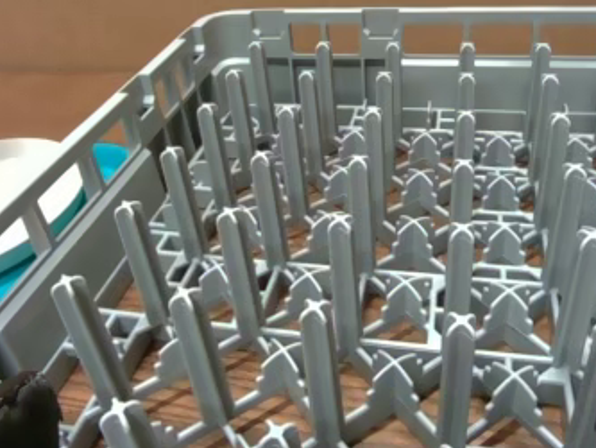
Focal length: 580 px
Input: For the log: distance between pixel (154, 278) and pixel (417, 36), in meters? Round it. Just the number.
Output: 0.31
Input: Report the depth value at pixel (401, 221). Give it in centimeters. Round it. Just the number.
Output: 35
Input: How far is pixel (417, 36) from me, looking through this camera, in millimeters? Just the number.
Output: 479
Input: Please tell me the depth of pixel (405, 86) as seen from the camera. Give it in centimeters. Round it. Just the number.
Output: 48
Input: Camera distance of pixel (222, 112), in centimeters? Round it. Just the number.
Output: 51
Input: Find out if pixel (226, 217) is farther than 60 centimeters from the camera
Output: Nope
